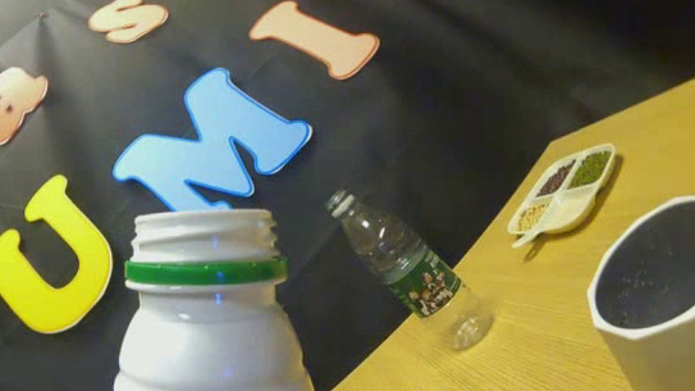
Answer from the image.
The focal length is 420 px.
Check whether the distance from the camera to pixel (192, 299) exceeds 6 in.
No.

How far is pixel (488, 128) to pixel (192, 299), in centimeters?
approx 90.6 cm

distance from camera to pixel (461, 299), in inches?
Its depth is about 15.1 in.

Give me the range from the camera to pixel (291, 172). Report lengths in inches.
It's roughly 32.7 in from the lens.

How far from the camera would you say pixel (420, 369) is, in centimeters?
The camera is 42.0 cm from pixel (420, 369).

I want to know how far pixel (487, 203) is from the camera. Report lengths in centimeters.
Roughly 85.8 cm from the viewpoint.

